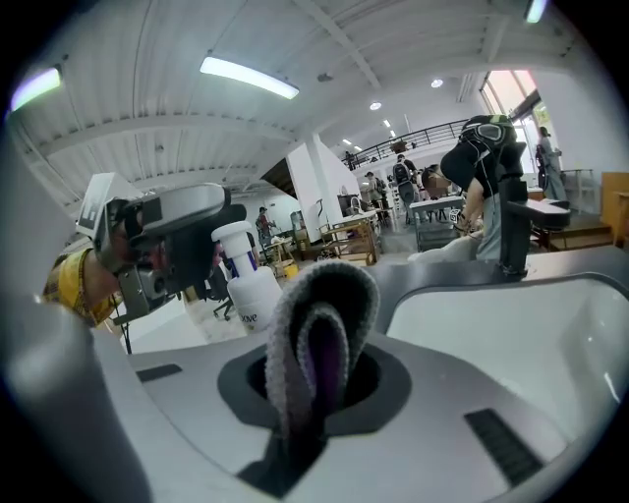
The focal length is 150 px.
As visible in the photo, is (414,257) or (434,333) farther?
(414,257)

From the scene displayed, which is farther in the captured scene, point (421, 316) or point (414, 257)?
point (414, 257)

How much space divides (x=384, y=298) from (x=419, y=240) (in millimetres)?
2220

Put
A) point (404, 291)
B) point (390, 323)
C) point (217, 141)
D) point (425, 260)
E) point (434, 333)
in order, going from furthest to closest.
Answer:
point (217, 141) > point (425, 260) > point (404, 291) > point (390, 323) > point (434, 333)

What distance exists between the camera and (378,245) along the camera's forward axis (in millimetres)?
2528

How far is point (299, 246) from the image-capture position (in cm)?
380.9

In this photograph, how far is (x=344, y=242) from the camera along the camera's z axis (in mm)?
2509

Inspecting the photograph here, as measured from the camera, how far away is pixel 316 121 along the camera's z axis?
2262 millimetres

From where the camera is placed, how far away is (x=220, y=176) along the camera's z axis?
10.059 feet

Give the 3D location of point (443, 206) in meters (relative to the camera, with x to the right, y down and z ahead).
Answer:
(1.601, -0.590, 1.508)

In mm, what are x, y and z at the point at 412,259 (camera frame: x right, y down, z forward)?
(922, 65, 1305)

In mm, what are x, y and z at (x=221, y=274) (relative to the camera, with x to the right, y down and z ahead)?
(-1251, 280, 1734)

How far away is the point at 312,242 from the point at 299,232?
1.379ft

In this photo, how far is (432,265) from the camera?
0.27m

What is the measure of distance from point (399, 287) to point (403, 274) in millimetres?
50

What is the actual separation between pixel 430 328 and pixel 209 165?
4.21m

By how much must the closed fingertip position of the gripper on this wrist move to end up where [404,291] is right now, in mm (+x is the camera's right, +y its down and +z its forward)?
(158, 13, 126)

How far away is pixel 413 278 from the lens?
26.0 centimetres

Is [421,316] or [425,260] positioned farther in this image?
[425,260]

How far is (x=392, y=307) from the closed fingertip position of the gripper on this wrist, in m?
0.16

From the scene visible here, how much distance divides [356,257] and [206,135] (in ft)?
10.78

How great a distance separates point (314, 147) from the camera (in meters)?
2.51

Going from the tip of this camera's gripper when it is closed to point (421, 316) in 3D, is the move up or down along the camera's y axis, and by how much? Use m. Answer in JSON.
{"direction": "down", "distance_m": 0.032}

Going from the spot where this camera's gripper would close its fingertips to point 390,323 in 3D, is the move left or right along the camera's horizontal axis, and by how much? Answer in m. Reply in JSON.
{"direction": "right", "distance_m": 0.104}

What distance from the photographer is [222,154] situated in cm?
252.7

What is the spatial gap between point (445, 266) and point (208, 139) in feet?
11.13

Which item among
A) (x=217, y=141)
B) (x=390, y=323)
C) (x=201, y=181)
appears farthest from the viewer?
(x=201, y=181)
